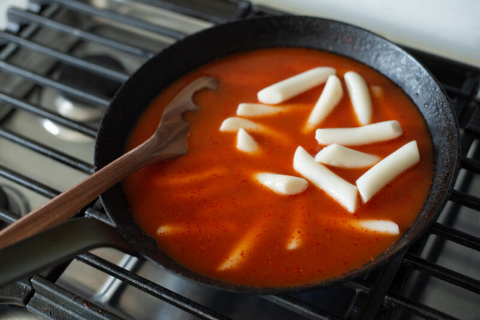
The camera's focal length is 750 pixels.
Of the pair the spot at pixel [467, 256] and the burner located at [78, 103], the one farther out is the burner located at [78, 103].
Measured from the camera, the pan's interior located at [281, 37] is 63.4 centimetres away.
From where the picture was taken, the food in pan located at [278, 170] is about 54.8 centimetres away.
The distance between the lens and the spot at pixel [82, 237] is 45.8 centimetres.
From where the picture was taken, the white rice cake stick located at [360, 133] is about 55.7 centimetres away.
